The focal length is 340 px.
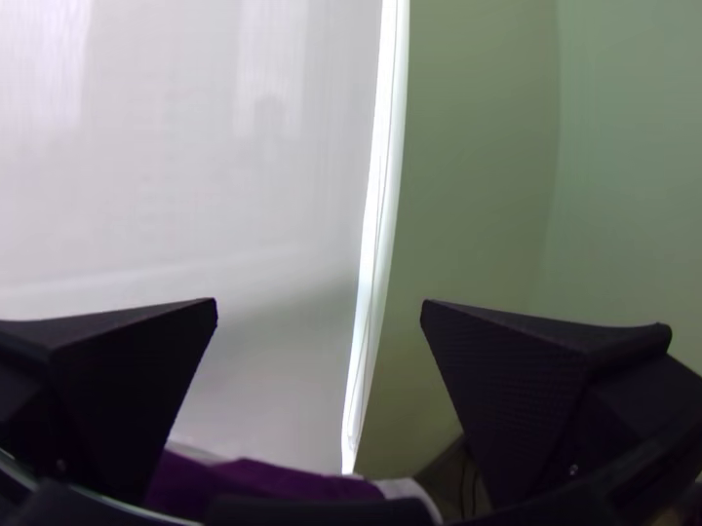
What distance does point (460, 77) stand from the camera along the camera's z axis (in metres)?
0.431

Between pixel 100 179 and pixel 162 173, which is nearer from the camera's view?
pixel 100 179

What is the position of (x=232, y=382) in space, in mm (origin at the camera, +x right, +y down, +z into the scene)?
(-140, 149, 372)

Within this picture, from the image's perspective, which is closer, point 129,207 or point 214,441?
point 129,207

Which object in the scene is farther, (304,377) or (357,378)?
(357,378)

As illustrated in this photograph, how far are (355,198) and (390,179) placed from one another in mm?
63

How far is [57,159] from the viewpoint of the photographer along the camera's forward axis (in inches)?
7.16

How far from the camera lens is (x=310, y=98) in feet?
1.069

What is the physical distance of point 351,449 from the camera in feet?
1.895

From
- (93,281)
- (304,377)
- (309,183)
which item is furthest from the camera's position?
(304,377)

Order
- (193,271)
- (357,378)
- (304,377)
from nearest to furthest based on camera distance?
1. (193,271)
2. (304,377)
3. (357,378)

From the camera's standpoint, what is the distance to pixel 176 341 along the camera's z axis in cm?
7.8

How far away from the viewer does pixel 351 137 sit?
38.0 centimetres

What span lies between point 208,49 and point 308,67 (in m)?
0.114

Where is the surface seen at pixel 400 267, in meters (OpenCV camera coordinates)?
(0.071, 0.007, 0.480)

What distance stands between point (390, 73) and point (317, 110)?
0.127m

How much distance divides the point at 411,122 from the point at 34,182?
1.411ft

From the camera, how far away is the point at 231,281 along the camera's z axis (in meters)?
0.335

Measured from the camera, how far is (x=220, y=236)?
0.312 meters

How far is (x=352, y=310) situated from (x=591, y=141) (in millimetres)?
888

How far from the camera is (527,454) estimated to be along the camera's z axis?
2.26 inches

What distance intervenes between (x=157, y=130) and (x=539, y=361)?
0.984 ft

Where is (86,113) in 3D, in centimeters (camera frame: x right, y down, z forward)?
(-21.3, -11.5, 18.7)
